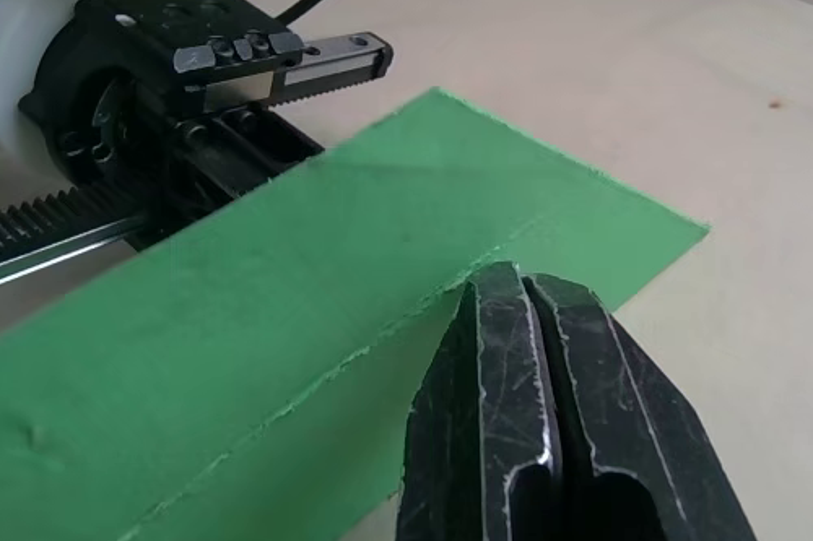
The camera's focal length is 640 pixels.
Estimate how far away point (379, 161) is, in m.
0.13
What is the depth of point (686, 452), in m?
0.06
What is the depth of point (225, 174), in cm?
13.5
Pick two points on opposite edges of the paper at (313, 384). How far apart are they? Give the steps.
True size: about 6.2 cm
Endpoints: (211, 218), (383, 498)
Size in pixels = sqrt((383 - 211)^2 + (498 - 218)^2) = 329 px
